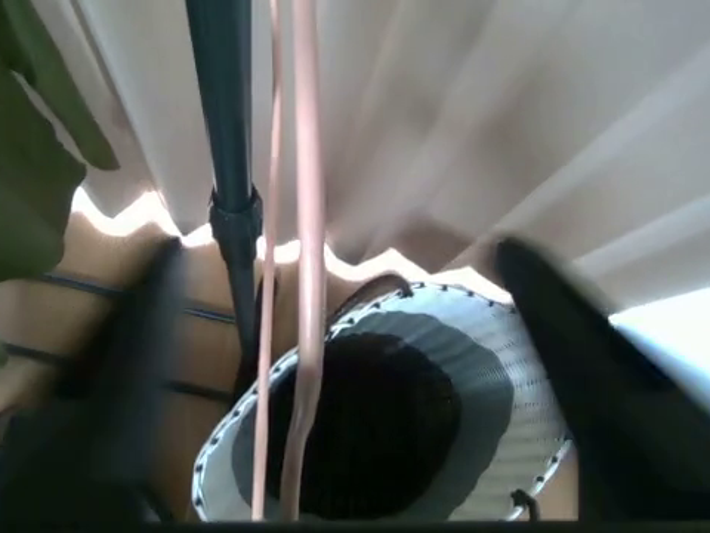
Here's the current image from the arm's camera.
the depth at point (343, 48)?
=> Approximately 56.6 centimeters
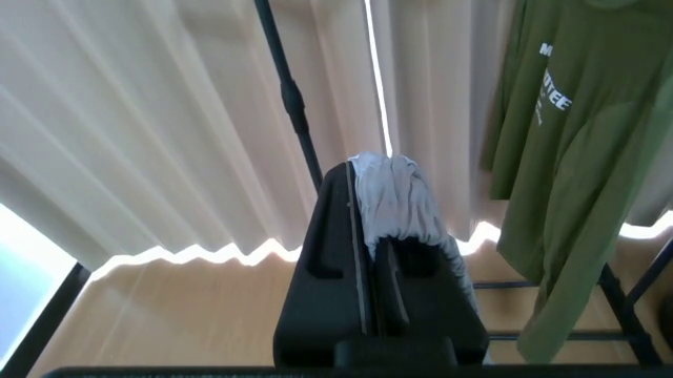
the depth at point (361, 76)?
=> Approximately 80.1 centimeters
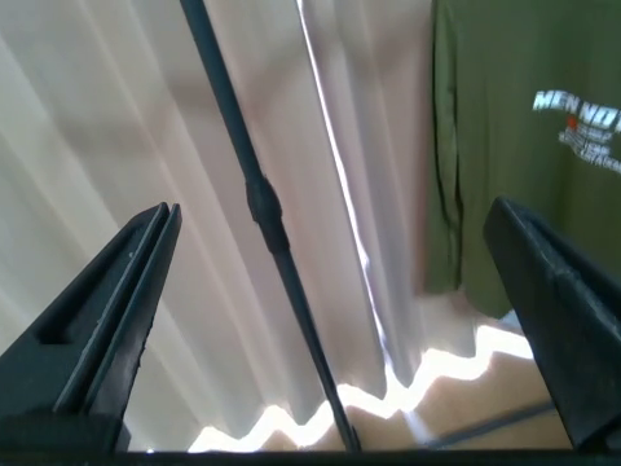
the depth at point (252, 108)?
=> Approximately 67.6 centimeters
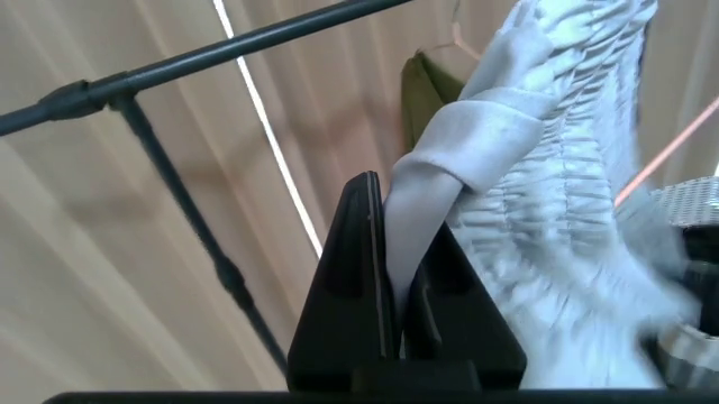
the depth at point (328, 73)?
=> Approximately 71.8 centimeters
